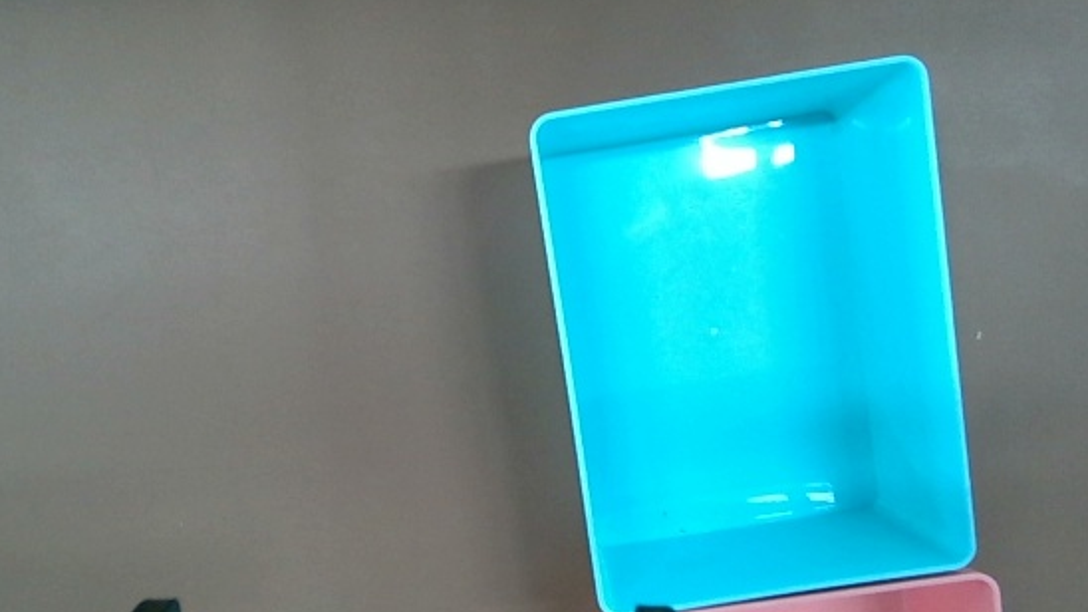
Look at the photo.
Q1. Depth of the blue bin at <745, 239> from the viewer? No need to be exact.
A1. Roughly 56 centimeters.

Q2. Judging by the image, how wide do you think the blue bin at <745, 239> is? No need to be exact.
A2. Looks like 25 centimeters.

